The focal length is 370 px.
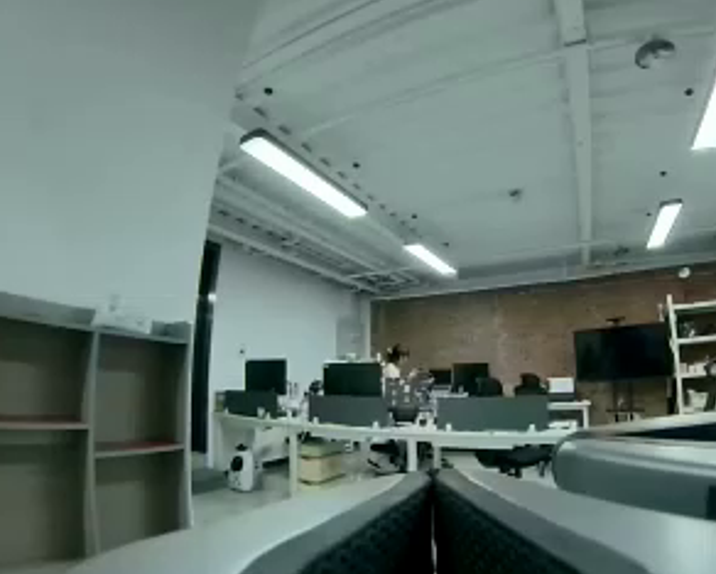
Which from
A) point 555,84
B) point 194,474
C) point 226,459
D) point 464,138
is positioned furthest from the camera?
point 226,459

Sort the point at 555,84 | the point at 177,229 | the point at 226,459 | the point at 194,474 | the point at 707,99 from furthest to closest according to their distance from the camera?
the point at 226,459
the point at 194,474
the point at 555,84
the point at 707,99
the point at 177,229

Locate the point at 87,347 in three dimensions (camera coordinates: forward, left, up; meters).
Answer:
(0.795, 0.642, -0.137)

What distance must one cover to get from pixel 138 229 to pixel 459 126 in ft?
7.266

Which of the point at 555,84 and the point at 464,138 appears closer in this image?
the point at 555,84

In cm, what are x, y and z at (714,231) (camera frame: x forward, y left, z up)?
(339.9, -451.5, 74.0)

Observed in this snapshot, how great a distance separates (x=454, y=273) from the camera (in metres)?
4.802

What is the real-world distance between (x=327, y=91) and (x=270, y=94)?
1.211 ft

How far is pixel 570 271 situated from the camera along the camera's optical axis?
15.004ft

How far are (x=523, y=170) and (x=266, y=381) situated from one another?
10.529 ft

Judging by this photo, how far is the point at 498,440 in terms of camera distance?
230.9cm

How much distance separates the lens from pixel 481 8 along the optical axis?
151.8 cm

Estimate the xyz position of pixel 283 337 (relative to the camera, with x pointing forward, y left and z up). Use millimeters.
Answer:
(4992, 1013, -673)

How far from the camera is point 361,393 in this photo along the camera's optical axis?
3.059 metres

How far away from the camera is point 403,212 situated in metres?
3.907

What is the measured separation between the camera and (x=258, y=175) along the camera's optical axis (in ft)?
10.490

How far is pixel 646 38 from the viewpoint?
1273mm

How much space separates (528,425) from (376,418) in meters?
1.201

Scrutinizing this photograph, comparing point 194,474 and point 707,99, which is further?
point 194,474

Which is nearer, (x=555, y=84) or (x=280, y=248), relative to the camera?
(x=555, y=84)

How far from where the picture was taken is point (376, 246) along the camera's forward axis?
4.865 metres

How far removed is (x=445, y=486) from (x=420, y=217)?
4073 millimetres

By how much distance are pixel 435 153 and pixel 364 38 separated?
3.986 ft
